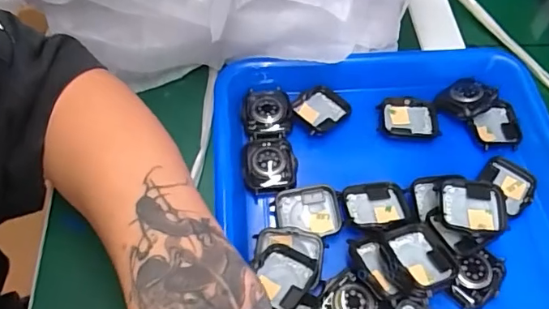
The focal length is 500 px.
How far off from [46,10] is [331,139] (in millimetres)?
225

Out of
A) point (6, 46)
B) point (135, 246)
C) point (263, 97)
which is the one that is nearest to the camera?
point (135, 246)

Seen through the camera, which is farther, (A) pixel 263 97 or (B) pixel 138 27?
(A) pixel 263 97

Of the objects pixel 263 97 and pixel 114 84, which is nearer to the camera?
pixel 114 84

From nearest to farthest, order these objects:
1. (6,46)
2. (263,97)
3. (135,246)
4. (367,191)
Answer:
1. (135,246)
2. (6,46)
3. (367,191)
4. (263,97)

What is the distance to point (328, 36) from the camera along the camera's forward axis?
1.314ft

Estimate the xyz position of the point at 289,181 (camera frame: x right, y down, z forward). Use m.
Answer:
(0.011, 0.019, 0.357)

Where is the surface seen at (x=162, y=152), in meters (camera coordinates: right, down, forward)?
(-0.059, -0.001, 0.265)

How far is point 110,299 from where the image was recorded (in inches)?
13.24

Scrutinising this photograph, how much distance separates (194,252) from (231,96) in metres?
0.203

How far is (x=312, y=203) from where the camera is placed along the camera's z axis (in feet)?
1.143

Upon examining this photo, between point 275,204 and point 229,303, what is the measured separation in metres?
0.161

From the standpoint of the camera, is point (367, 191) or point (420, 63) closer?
point (367, 191)

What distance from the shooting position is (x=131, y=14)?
1.126 ft

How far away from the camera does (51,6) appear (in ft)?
1.148

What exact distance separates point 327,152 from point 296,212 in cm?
6.2

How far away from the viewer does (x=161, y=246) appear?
0.206 meters

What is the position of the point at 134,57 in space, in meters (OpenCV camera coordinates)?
(-0.107, -0.074, 0.384)

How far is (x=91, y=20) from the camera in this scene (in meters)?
0.359

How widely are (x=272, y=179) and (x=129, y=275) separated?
16.4cm

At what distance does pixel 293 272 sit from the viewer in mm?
316

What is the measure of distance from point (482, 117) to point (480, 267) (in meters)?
0.125

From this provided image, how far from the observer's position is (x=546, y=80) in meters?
0.419
